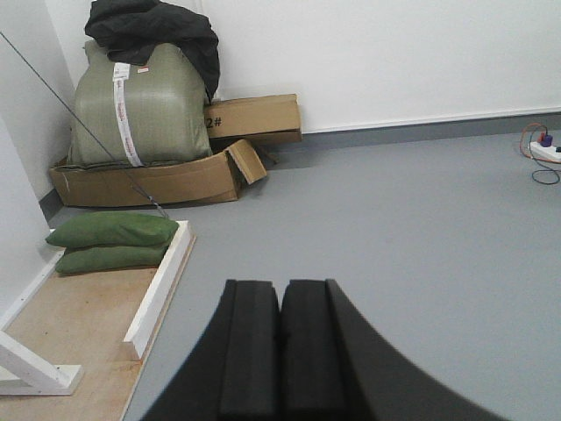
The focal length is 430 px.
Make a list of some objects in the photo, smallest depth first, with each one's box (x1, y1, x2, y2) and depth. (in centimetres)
wooden platform: [0, 237, 195, 421]; 144.8 cm
green sandbag: [46, 211, 179, 248]; 163.6 cm
green sandbag: [55, 246, 167, 275]; 165.4 cm
green sandbag: [67, 41, 212, 168]; 192.2 cm
black jacket: [85, 0, 220, 99]; 198.2 cm
brown cardboard box: [49, 139, 266, 207]; 201.8 cm
brown cardboard box: [205, 94, 302, 145]; 216.8 cm

